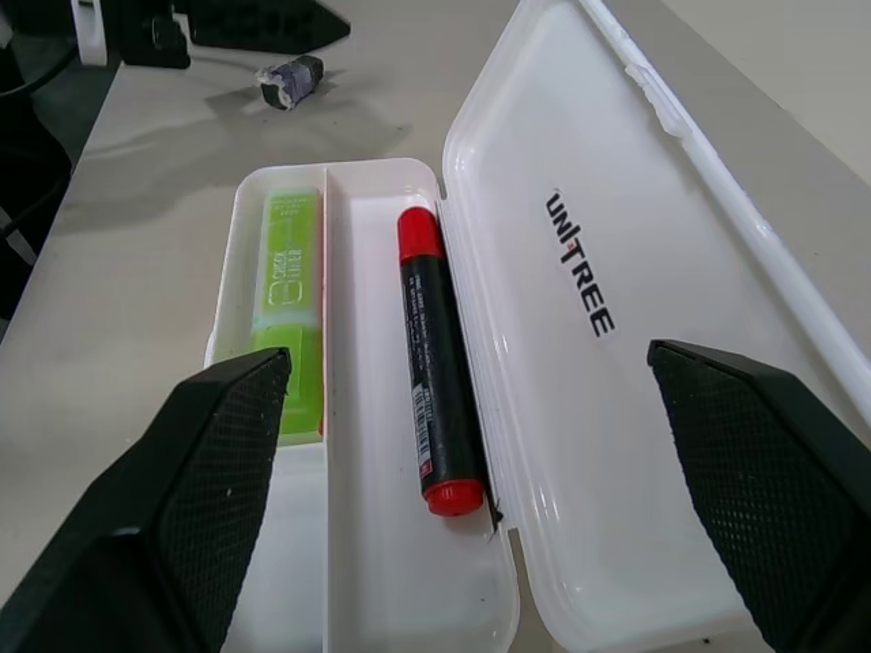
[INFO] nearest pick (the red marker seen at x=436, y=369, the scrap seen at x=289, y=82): red marker
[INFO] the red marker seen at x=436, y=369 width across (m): 0.019
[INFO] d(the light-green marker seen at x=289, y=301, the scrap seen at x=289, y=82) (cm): 16.5
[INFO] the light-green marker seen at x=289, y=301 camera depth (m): 0.193
